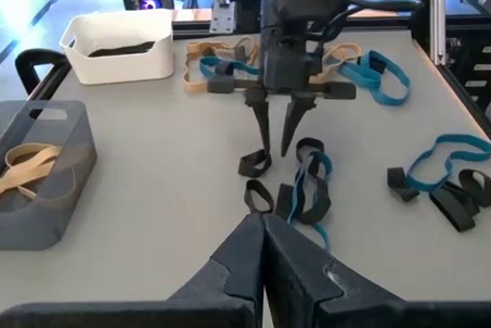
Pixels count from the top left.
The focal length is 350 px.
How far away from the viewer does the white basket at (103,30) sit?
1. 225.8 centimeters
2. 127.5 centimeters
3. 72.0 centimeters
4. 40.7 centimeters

3. 72.0 centimeters

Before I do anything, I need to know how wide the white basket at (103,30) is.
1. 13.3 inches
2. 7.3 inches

2. 7.3 inches

